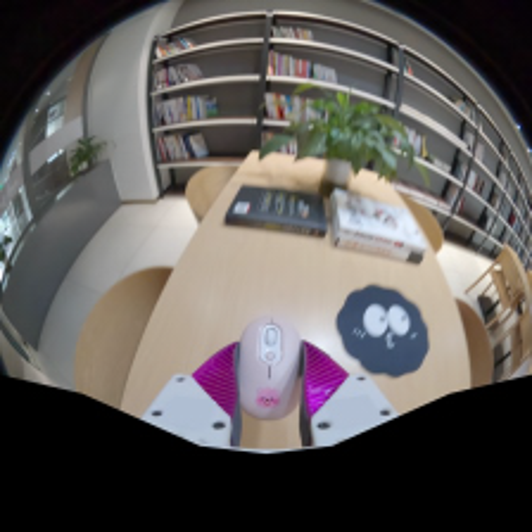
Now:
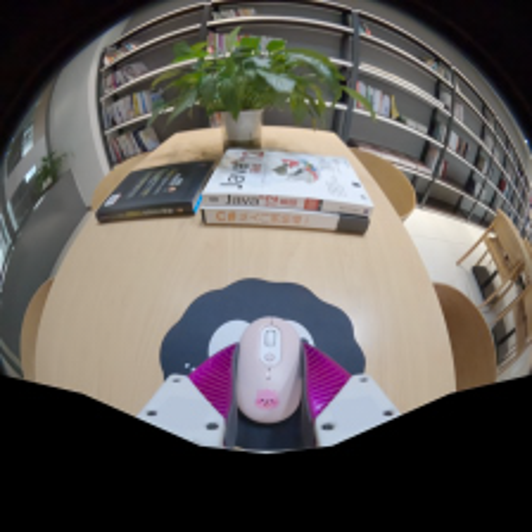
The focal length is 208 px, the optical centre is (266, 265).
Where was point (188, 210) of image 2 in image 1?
[322, 233]
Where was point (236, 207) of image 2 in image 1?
[359, 239]
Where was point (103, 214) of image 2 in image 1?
[236, 220]
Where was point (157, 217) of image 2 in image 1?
[294, 234]
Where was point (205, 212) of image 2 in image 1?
[340, 239]
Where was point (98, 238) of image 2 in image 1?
[235, 240]
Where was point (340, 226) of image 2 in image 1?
[408, 259]
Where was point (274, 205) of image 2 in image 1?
[379, 242]
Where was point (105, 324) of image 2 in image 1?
[281, 310]
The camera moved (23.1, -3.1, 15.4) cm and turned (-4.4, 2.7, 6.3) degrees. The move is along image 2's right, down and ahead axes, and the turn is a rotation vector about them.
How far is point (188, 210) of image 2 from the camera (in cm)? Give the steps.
In image 1: (322, 233)
Lens distortion: too large to triangulate
Depth ≈ 32.5 cm
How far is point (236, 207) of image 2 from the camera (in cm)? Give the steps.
In image 1: (359, 239)
Lens distortion: too large to triangulate
Depth ≈ 30.2 cm
